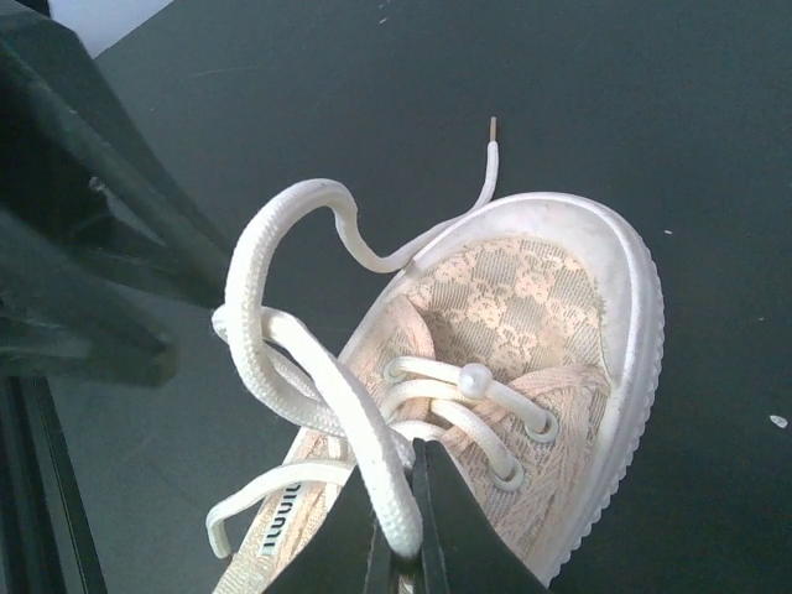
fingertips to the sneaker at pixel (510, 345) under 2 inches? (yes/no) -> No
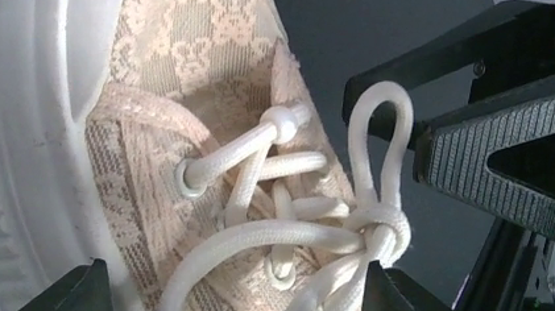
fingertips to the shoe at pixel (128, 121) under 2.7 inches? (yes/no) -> Yes
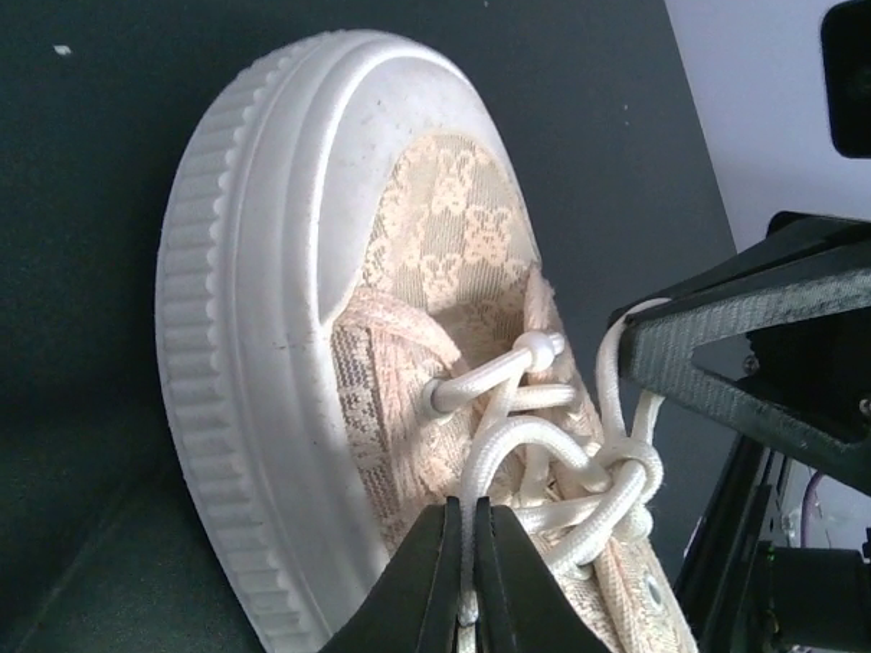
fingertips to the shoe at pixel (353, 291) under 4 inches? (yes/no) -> Yes
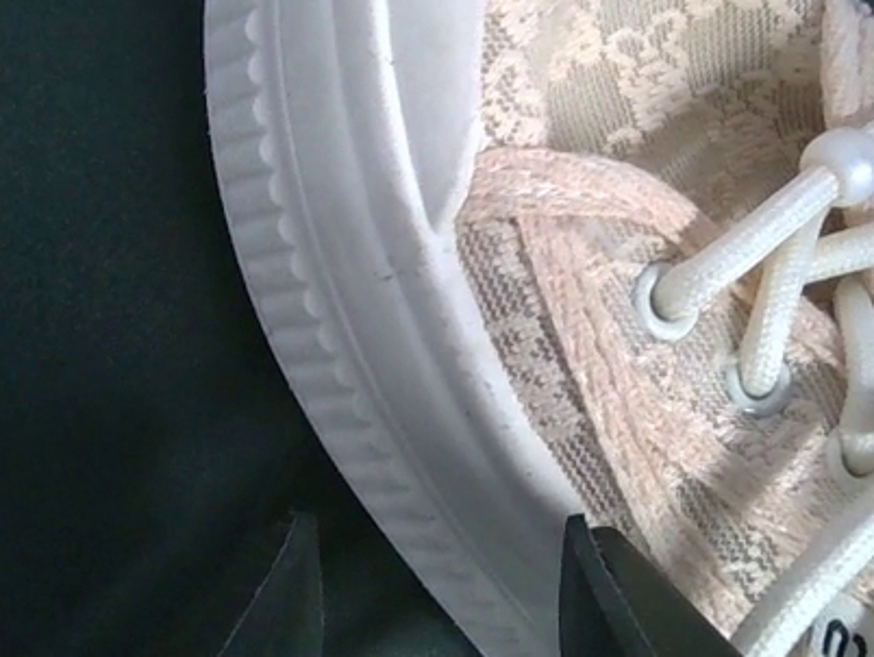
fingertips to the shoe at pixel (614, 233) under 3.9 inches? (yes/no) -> Yes
